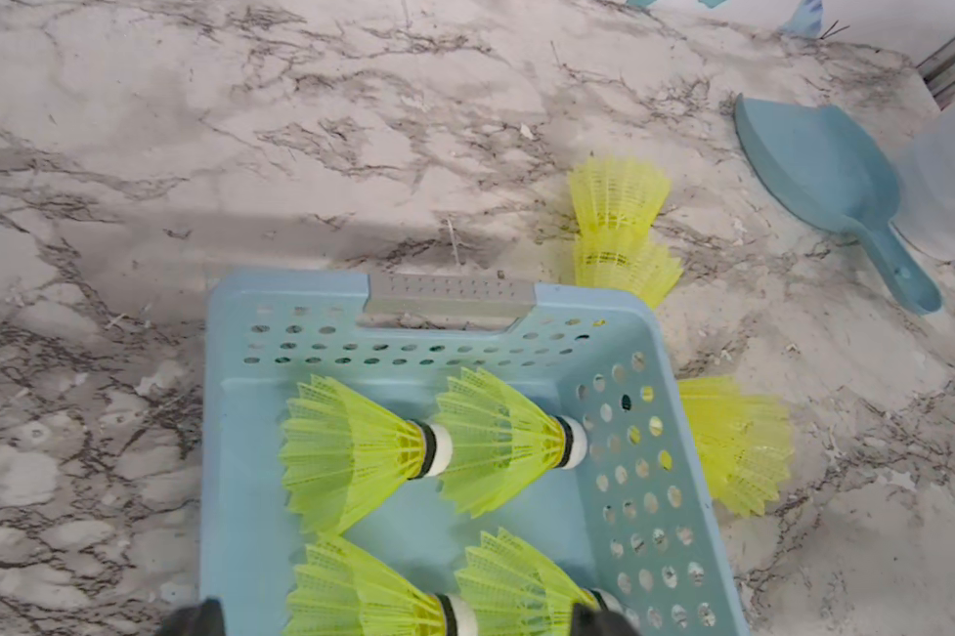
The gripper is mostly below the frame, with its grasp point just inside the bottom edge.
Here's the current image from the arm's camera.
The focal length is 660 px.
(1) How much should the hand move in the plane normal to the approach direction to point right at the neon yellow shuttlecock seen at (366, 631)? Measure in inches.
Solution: left: 0.4, down: 5.7
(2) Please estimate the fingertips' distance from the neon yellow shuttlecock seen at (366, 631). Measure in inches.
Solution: 7.1
